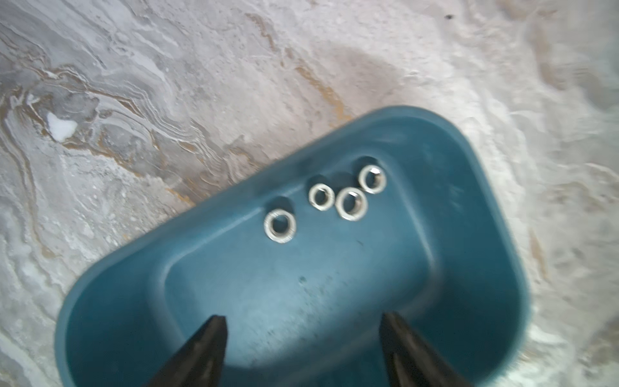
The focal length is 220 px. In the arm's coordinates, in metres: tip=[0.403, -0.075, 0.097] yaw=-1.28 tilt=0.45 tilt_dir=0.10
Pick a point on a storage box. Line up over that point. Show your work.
Storage box: pixel (468, 234)
Spot straight below the gripper: (294, 261)
Error right in the picture ≈ 0.115 m
Error up in the picture ≈ 0.025 m
Picture right, in the arm's axes = (cos(yaw), sin(yaw)) = (cos(-1.28), sin(-1.28)) = (0.287, -0.958)
Picture up, in the arm's axes = (-sin(yaw), cos(yaw)) = (0.958, 0.287)
Move = error right × picture right + error up × picture up = 0.115 × (0.287, -0.958) + 0.025 × (0.958, 0.287) = (0.057, -0.103) m
Target = tip + move = (0.403, -0.075) + (0.057, -0.103) = (0.460, -0.178) m
Length of the move = √(0.057² + (-0.103)²) = 0.118 m
Already lined up (within 0.02 m)? 0.118 ≥ 0.02, so no
